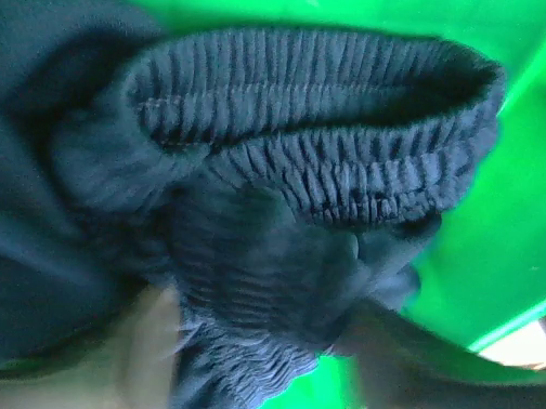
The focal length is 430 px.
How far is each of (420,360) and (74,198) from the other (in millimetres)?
84

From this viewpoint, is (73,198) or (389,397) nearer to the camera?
(389,397)

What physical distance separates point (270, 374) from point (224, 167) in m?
0.076

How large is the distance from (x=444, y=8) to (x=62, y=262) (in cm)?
11.5

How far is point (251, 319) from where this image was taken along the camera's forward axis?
0.113 metres

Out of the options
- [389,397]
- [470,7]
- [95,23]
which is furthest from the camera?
[470,7]

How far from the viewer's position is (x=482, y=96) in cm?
11.0

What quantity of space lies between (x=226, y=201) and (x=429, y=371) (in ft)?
0.204

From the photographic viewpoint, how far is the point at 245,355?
0.127 metres

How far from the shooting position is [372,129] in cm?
10.6

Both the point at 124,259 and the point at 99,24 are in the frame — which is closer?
the point at 99,24

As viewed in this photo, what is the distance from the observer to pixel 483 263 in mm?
160

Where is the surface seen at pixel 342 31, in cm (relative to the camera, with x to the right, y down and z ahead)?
(1.7, -4.1, 10.4)

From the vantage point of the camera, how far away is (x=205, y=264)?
110mm

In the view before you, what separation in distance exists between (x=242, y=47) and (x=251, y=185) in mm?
33

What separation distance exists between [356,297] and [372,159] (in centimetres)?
3.5

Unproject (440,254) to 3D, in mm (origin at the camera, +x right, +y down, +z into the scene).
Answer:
(70, 21, 178)

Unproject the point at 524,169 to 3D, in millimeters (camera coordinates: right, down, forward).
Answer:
(82, -11, 140)

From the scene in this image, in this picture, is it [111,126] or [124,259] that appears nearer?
[111,126]

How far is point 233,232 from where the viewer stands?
4.15 inches

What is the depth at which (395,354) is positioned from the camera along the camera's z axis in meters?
0.075

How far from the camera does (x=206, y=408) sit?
13.2cm

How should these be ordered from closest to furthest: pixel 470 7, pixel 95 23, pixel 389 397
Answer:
1. pixel 389 397
2. pixel 95 23
3. pixel 470 7
